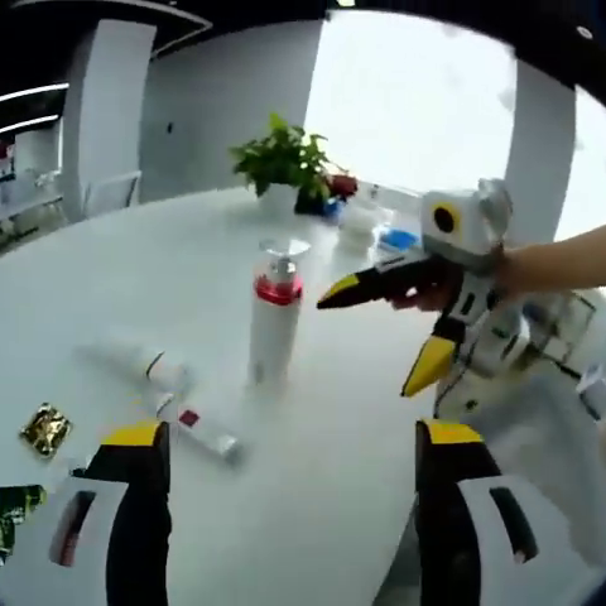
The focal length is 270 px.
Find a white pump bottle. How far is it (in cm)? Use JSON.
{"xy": [273, 322], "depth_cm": 24.6}
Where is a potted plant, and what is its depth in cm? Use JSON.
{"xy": [284, 162], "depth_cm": 81.5}
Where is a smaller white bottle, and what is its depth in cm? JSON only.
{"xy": [138, 360], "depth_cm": 27.8}
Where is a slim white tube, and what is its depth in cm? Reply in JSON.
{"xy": [197, 427], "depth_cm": 22.0}
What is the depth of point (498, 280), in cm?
19.1
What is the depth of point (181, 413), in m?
0.227
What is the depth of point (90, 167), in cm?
174.5
